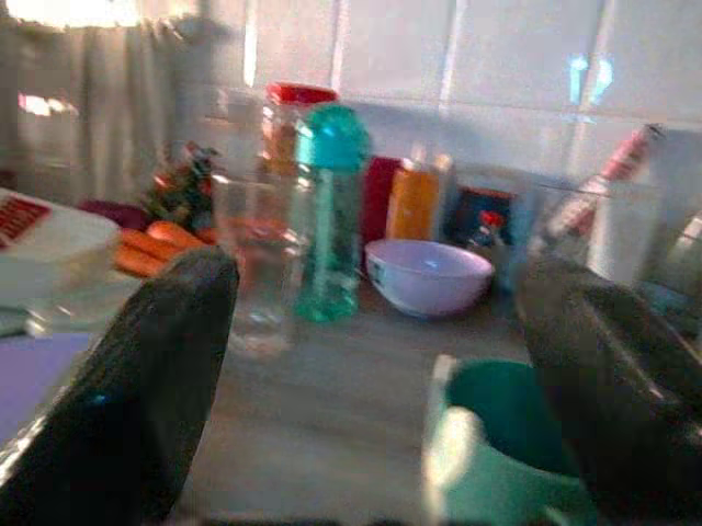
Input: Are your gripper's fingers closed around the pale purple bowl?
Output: No, they aren't holding it.
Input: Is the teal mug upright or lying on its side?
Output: Upright
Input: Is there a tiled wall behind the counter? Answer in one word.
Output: Yes
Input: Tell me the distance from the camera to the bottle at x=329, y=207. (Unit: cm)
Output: 43.6cm
